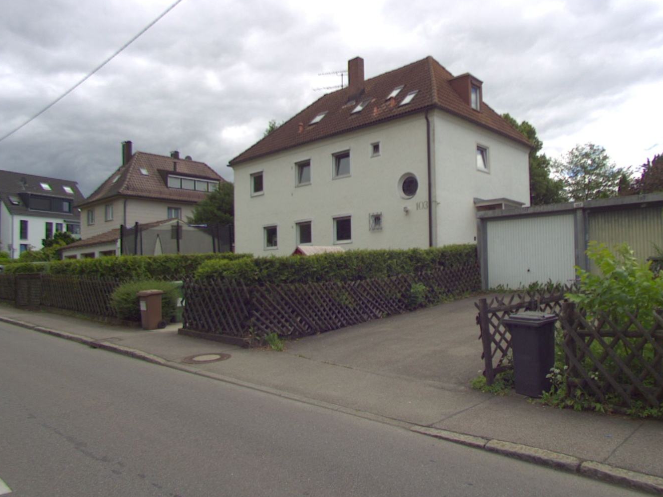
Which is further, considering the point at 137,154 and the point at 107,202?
the point at 137,154

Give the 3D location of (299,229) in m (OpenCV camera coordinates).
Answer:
(-1.51, -0.91, 24.04)

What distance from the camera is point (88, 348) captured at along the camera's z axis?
10.4m

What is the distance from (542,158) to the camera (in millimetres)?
45041

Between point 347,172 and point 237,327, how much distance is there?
15.6m

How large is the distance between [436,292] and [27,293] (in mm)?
15489

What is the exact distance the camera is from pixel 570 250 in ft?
44.0

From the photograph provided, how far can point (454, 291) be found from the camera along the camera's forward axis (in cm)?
1396

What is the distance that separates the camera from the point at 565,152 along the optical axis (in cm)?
5093

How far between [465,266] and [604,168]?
41.4m

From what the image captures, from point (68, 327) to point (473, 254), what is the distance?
37.5ft

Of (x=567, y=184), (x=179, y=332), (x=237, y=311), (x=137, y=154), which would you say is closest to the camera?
(x=237, y=311)

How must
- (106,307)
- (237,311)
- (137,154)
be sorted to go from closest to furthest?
1. (237,311)
2. (106,307)
3. (137,154)

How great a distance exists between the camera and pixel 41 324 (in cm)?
1404

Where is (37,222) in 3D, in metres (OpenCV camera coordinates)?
(-37.16, -3.20, 66.39)

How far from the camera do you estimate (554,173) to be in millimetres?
52913

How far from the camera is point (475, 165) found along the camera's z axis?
20.4m

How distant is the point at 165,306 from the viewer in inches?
508

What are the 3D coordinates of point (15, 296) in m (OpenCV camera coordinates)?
(-12.46, 1.86, 20.77)

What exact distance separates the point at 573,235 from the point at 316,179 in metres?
12.5

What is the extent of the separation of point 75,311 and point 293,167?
11.9 meters

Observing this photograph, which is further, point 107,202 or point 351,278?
point 107,202

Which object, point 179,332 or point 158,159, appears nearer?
point 179,332
